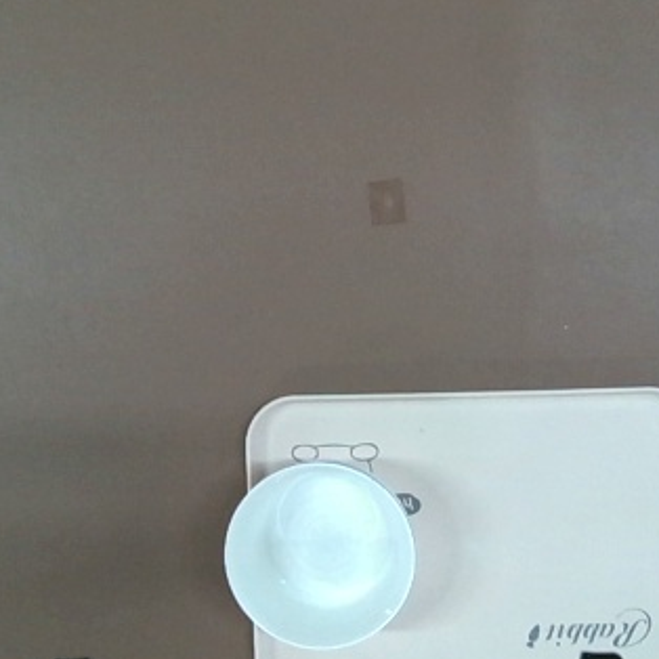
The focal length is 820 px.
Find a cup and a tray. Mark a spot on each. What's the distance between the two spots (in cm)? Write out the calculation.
Cup: at (317, 553), depth: about 54.9 cm
Tray: at (550, 500), depth: about 55.9 cm
Difference in the image plane: about 16.3 cm
Depth difference = 55.9 - 54.9 = 1.0 cm
Distance = sqrt(difference in the image plane^2 + depth difference^2) = sqrt(16.3^2 + 1.0^2) = 16.3 cm
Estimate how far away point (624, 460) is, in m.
0.556
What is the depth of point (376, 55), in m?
0.542
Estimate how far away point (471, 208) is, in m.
0.548
